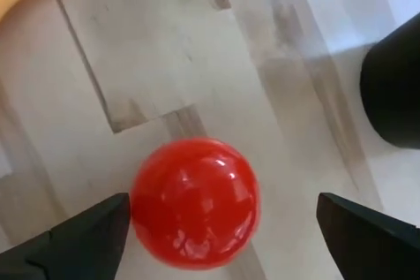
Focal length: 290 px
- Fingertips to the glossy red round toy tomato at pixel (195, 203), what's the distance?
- about 1.4 cm
